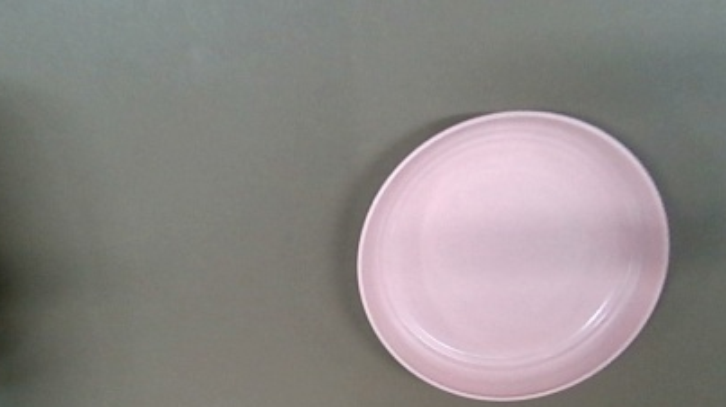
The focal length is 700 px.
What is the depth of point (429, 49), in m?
0.424
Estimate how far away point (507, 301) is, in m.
0.482
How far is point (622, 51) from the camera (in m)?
0.420
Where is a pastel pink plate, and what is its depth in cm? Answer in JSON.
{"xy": [514, 244], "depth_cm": 46.7}
